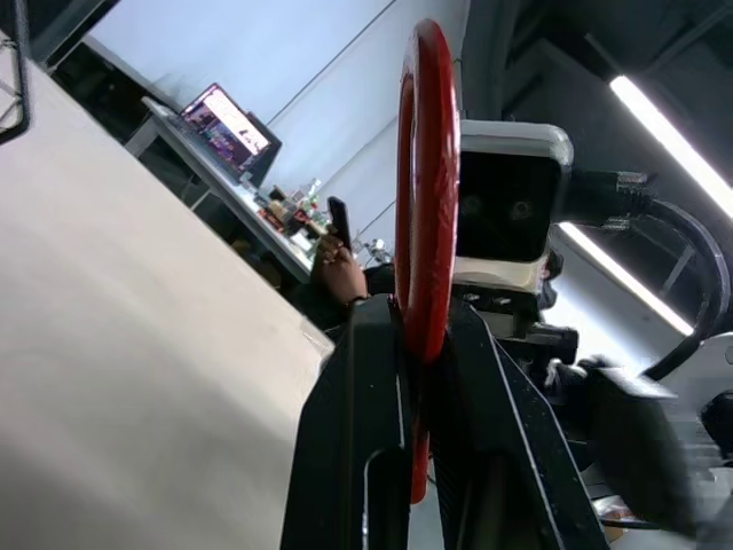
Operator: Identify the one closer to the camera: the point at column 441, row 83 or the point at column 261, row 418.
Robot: The point at column 441, row 83.
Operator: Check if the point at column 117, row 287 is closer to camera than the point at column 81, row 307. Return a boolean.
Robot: False
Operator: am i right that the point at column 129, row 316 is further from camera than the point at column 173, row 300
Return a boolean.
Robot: False
